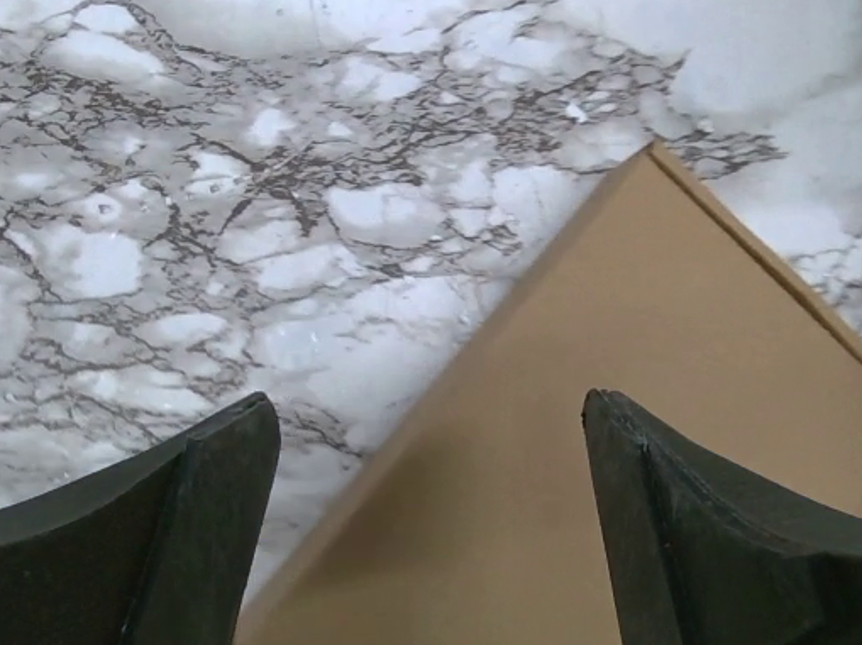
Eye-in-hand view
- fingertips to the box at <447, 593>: 71 millimetres
